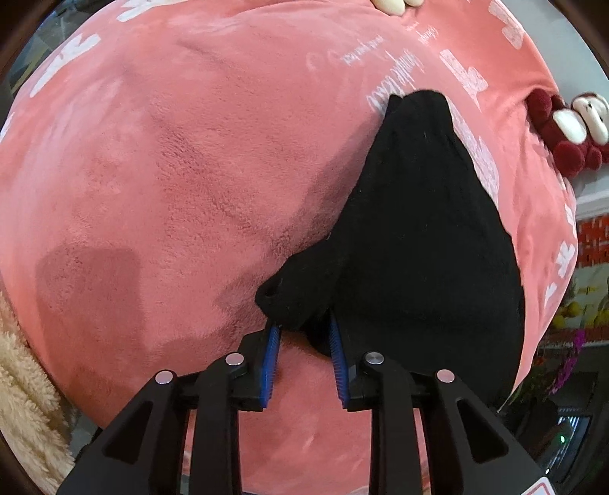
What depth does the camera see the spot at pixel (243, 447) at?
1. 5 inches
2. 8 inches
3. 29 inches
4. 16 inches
1

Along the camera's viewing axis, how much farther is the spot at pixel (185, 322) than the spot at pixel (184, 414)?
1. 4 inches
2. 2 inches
2

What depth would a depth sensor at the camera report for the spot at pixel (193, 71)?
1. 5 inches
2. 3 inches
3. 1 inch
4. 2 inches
1

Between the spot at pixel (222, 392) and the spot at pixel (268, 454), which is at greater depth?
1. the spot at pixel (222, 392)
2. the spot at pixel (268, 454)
2

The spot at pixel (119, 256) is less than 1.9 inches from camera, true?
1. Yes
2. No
2

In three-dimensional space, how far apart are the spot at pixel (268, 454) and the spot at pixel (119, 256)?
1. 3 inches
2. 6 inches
2

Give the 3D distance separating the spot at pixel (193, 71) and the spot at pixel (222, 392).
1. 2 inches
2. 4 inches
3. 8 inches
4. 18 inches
3

